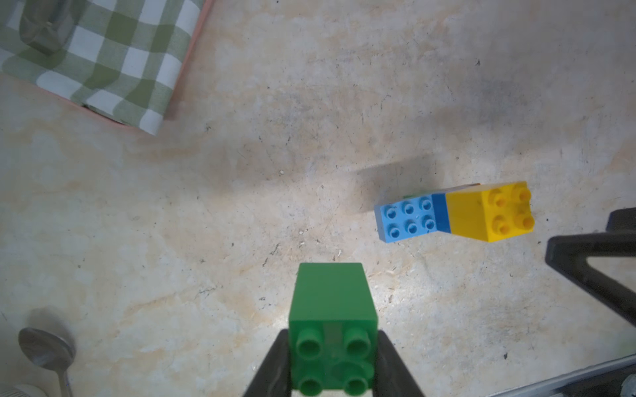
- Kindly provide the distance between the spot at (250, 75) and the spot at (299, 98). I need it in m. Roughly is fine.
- Around 0.05 m.
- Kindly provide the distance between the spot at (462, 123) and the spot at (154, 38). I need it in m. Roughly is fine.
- Around 0.32 m.
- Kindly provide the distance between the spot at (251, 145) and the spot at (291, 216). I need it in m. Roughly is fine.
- Around 0.08 m.
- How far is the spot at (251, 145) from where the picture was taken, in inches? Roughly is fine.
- Around 9 in.
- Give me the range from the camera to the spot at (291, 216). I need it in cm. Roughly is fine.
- Around 24 cm.
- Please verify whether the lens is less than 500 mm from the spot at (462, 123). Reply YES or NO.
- YES.
